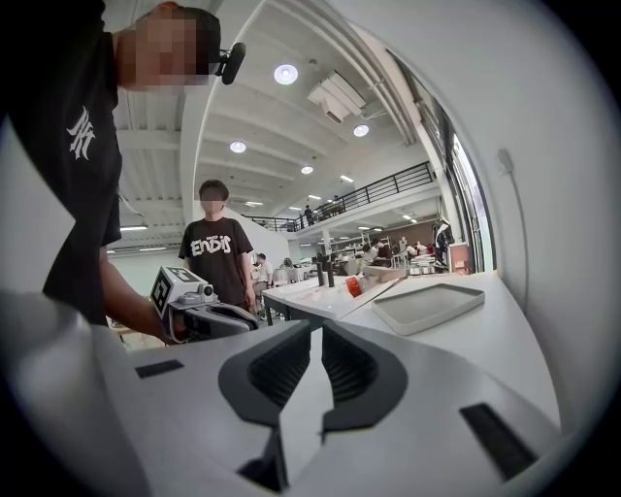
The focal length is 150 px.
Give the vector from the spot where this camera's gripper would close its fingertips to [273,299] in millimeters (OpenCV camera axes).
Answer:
(-273, 295, 855)

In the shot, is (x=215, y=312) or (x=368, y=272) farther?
(x=368, y=272)

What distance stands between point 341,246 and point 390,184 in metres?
3.16

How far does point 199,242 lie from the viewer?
852mm

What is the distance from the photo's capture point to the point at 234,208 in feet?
22.20

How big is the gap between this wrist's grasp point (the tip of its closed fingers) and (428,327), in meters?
0.43

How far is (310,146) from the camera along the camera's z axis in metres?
4.91

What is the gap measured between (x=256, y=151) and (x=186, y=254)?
5.43m

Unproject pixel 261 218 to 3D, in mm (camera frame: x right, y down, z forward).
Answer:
(-2633, -1526, 7076)

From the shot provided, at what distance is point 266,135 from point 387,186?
463.8 centimetres

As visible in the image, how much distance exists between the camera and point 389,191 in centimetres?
481.8

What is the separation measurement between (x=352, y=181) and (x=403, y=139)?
100.15 inches

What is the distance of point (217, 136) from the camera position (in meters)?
3.44

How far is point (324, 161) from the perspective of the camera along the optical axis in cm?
579.5

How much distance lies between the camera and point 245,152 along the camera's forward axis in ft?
14.93

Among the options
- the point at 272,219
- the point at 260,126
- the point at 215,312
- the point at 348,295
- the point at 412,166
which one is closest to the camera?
the point at 215,312

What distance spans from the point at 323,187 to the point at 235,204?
4.52m

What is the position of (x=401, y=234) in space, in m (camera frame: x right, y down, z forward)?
(3.671, -0.617, 5.605)

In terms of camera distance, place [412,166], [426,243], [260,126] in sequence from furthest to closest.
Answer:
1. [426,243]
2. [412,166]
3. [260,126]

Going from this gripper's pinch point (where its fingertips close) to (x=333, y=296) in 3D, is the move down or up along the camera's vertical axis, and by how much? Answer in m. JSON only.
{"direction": "down", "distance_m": 0.221}

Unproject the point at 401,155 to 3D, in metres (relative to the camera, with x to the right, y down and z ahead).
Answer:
(3.191, -3.407, 4.348)

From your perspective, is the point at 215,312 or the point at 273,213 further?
the point at 273,213

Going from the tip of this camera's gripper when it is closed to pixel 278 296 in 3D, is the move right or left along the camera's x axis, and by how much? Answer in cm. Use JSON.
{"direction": "left", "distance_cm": 21.8}

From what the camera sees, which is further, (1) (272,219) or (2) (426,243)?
(1) (272,219)

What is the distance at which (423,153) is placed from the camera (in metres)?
3.90

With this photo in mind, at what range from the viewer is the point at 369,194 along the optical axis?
5.29 m

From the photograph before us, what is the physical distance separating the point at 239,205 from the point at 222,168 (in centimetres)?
226.6
